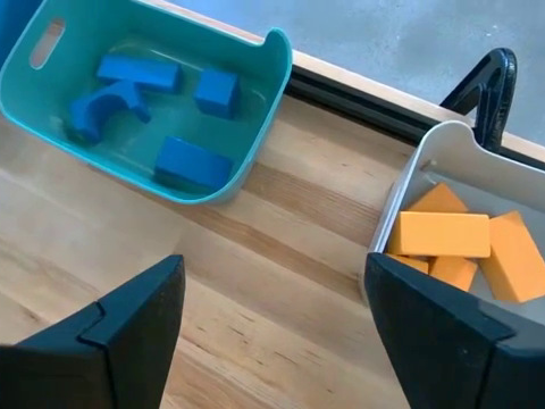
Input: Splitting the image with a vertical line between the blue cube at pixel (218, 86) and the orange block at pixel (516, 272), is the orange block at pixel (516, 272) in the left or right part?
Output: Right
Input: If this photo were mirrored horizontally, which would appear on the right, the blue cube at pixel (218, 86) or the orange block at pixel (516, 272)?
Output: The blue cube
